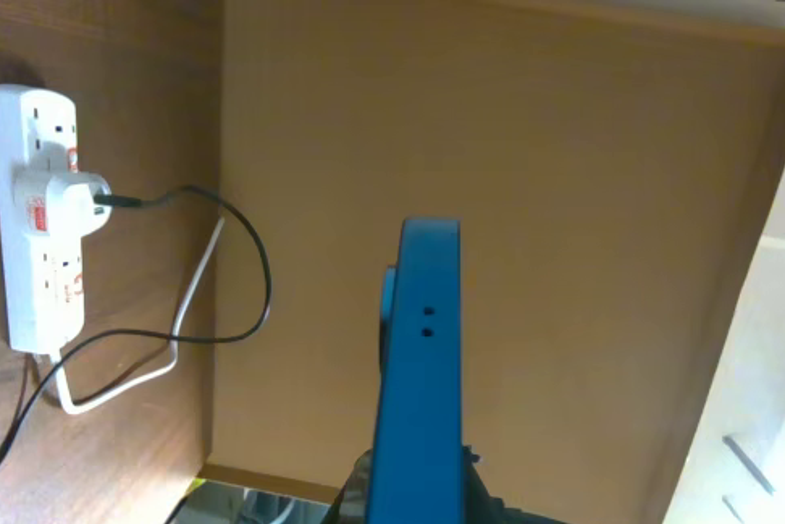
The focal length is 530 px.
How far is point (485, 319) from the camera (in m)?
0.796
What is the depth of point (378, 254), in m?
0.791
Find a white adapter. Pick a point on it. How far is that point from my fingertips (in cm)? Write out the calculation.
Where the fingertips would meet: pixel (420, 478), depth ~ 9.5 cm
White adapter: pixel (49, 212), depth ~ 37.2 cm
Ahead = object depth - fingertip depth = 37.2 - 9.5 = 27.7 cm
Right of the fingertips ~ -26.9 cm
Down from the fingertips ~ -9.1 cm
Straight-line distance = sqrt(ahead**2 + right**2 + down**2) = sqrt(27.7**2 + (-26.9)**2 + (-9.1)**2) = 39.7 cm
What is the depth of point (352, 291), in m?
0.813
